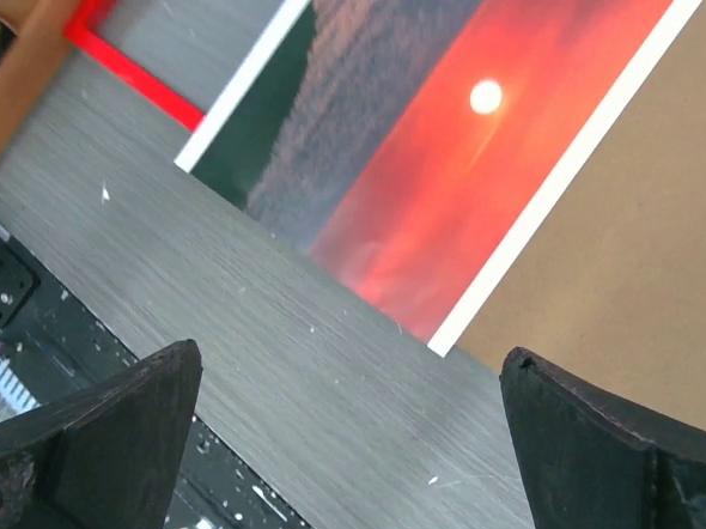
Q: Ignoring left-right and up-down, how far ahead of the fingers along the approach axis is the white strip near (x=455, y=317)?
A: Approximately 17.3 centimetres.
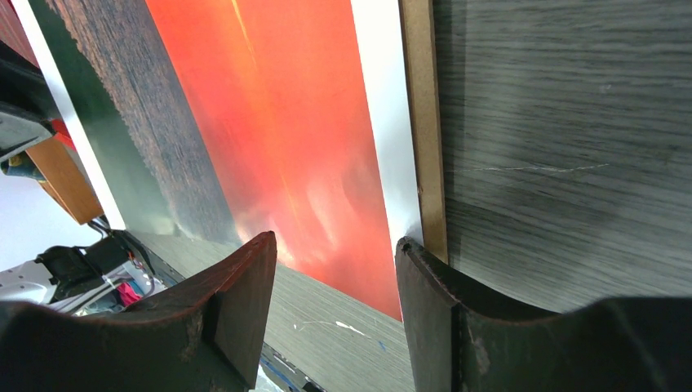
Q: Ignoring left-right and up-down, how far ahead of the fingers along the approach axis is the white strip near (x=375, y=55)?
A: Approximately 2.1 centimetres.
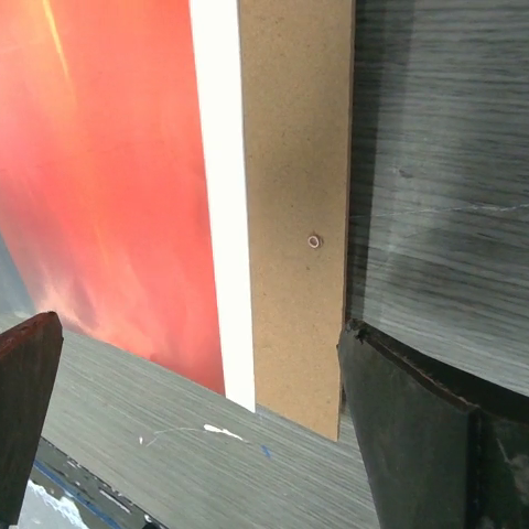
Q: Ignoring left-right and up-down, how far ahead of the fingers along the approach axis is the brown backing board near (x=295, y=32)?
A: Approximately 4.9 centimetres.
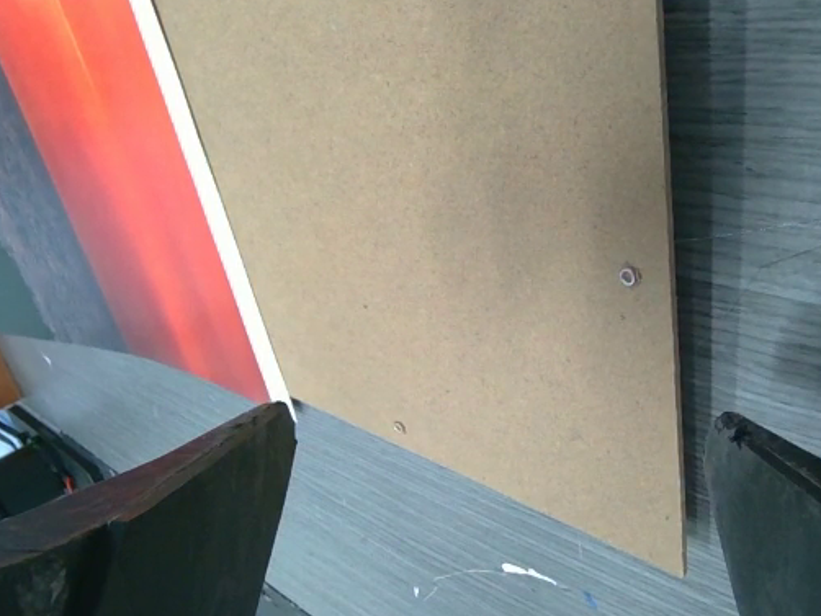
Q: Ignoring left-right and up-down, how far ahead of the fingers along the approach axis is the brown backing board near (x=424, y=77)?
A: Approximately 8.0 centimetres.
